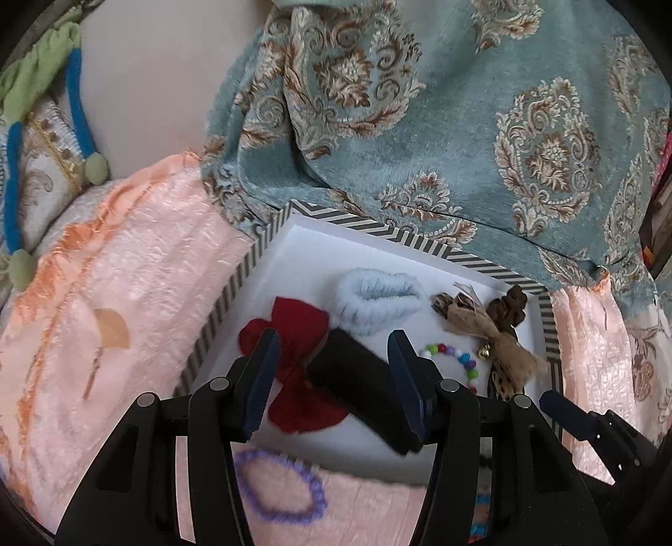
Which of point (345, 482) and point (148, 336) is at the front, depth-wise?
Point (345, 482) sits closer.
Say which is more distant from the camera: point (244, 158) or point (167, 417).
Point (244, 158) is more distant.
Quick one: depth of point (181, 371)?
Looks like 16.3 centimeters.
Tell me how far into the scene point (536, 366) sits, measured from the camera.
That's 17.8 centimeters.
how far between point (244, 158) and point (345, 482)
Estimated: 33.7 centimeters.
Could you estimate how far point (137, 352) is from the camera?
The camera is 18.3 centimeters from point (137, 352).
